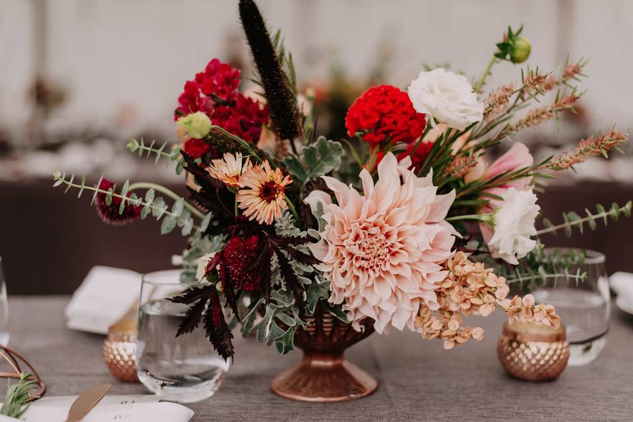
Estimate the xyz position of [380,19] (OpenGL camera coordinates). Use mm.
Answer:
(537, 1599, -4855)

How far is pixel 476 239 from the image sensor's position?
2.41 ft

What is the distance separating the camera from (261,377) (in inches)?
31.4

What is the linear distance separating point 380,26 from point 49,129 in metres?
2.78

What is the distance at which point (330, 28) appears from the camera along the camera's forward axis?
4.88 meters

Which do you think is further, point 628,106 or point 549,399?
point 628,106

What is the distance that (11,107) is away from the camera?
4723 mm

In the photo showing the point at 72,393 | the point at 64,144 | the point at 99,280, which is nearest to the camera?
the point at 72,393

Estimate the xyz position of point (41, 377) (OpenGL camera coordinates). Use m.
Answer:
(-0.37, -0.22, -0.78)

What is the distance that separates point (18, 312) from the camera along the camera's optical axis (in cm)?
113

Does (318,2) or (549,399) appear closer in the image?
(549,399)

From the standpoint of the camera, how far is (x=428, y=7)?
484 cm

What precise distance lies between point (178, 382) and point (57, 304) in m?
0.66

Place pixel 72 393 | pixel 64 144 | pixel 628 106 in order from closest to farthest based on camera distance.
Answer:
pixel 72 393
pixel 64 144
pixel 628 106

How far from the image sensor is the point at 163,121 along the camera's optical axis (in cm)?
483

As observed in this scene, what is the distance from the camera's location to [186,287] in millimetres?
680

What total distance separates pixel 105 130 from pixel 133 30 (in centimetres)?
91

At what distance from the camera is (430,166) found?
690 millimetres

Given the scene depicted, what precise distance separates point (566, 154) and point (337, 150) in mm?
256

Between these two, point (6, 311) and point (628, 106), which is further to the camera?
point (628, 106)

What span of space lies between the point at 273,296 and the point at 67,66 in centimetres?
476

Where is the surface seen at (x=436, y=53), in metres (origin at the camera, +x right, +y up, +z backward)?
(1.00, 1.32, -4.85)

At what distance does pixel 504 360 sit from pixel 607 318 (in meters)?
0.20
